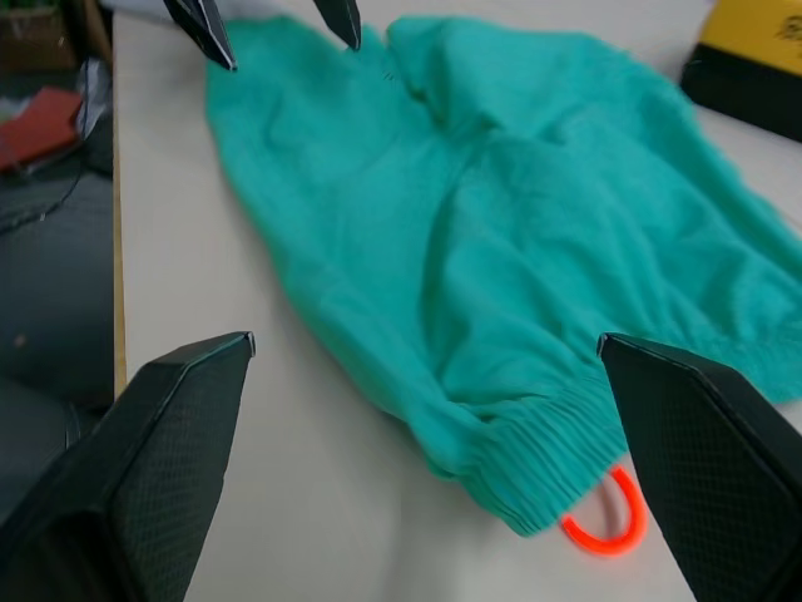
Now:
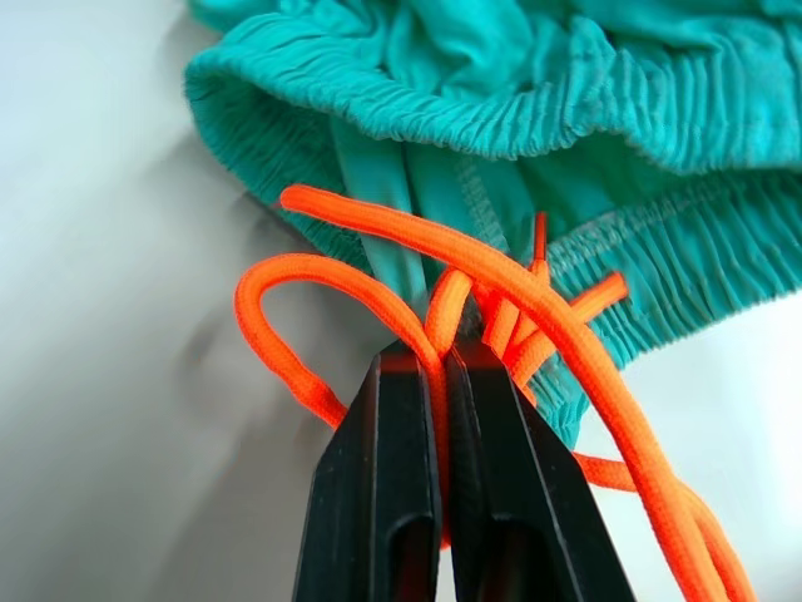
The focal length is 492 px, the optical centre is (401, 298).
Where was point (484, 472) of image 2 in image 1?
on the gripper
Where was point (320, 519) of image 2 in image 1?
on the gripper
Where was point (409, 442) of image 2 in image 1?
on the gripper
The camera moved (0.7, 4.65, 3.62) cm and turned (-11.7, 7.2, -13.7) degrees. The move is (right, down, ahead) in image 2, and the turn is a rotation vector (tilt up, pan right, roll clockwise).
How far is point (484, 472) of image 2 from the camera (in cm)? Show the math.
Same point in image 1: it moves with the camera, so can't triangulate
Depth by eye ~ 6.1 cm
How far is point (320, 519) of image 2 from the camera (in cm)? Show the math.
Same point in image 1: it moves with the camera, so can't triangulate
Depth by eye ~ 5.9 cm
